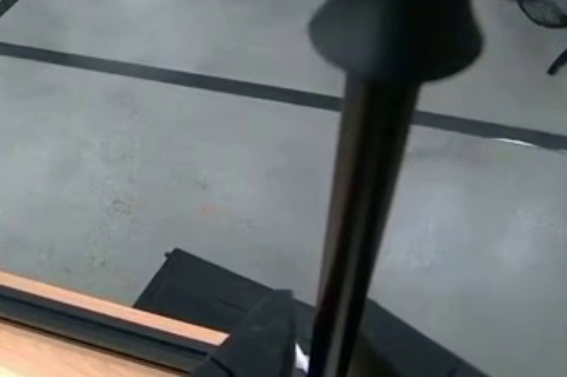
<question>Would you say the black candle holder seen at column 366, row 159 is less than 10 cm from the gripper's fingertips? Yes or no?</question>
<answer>Yes</answer>
